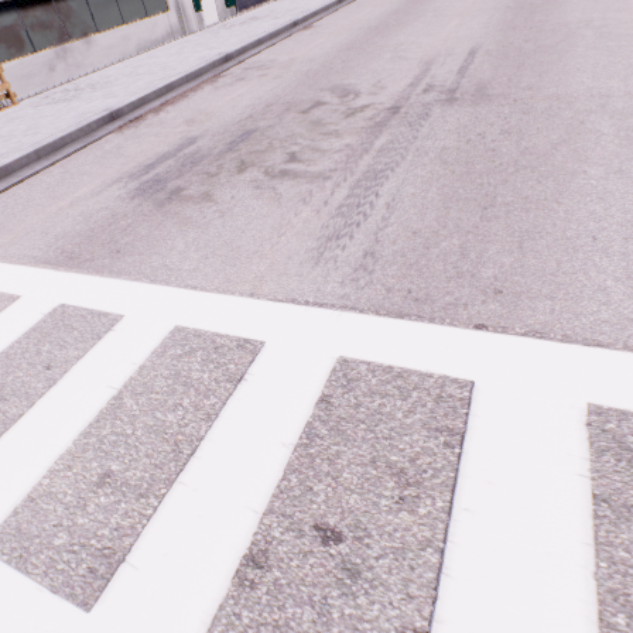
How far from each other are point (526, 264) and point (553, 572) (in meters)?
2.28

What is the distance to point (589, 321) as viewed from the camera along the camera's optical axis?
3.10 metres

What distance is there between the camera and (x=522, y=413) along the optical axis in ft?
8.59

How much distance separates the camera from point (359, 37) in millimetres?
12663

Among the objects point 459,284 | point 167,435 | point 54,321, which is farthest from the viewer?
point 54,321

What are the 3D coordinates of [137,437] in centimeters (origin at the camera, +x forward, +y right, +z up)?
(277, -114, -76)

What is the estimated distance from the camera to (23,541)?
2312mm

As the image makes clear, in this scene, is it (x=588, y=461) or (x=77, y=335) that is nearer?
(x=588, y=461)

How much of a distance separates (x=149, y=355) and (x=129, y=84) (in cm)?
1110

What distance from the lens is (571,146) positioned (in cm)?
517

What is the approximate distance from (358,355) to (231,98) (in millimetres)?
8376

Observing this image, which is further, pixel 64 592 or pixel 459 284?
pixel 459 284

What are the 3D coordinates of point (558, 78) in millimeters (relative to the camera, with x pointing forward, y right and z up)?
(7064, 3569, 3562)

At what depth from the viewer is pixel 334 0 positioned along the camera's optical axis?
1904 cm

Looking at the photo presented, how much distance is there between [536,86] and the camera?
6.92 metres

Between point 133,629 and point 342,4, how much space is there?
22.6m

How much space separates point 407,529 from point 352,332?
141 centimetres

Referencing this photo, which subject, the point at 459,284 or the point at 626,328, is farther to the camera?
the point at 459,284

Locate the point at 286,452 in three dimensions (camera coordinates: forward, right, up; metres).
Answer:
(2.57, -0.18, -0.77)

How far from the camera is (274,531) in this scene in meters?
2.23

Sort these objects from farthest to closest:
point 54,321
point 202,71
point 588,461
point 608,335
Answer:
1. point 202,71
2. point 54,321
3. point 608,335
4. point 588,461

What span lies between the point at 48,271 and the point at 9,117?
8969 mm

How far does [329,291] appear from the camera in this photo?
12.1ft
